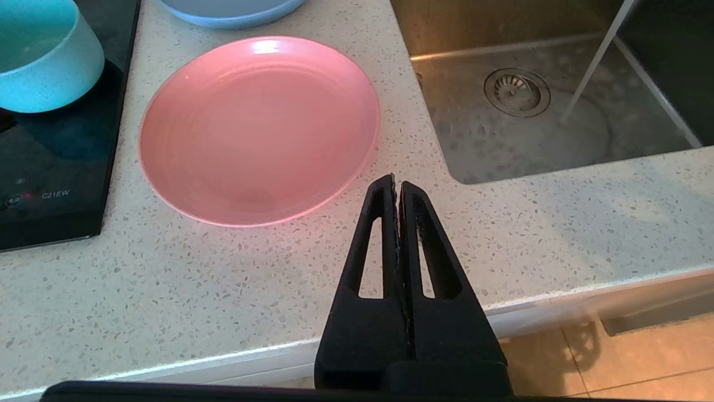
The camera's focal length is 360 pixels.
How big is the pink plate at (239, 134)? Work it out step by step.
Real size ≈ 20.6 cm
Edge pixels: (139, 152), (379, 110)
Apparent size = sqrt((379 - 139)^2 + (152 - 110)^2) = 244 px
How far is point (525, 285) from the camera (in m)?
0.27
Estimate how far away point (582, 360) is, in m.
0.93
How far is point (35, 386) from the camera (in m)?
0.24
